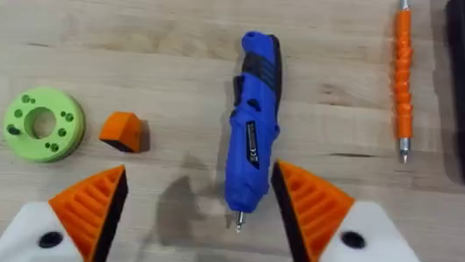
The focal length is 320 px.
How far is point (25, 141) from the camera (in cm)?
37.0
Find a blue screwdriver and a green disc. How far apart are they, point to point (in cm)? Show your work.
Blue screwdriver: at (257, 83), depth ≈ 35.5 cm
Green disc: at (49, 149), depth ≈ 36.9 cm
Gap across the image ≈ 24.7 cm
Depth gap = 36.9 - 35.5 = 1.4 cm
Distance = √(gap across the image² + depth gap²) = √(24.7² + 1.4²) = 24.7 cm
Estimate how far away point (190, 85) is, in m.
0.396
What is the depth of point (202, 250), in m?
0.368
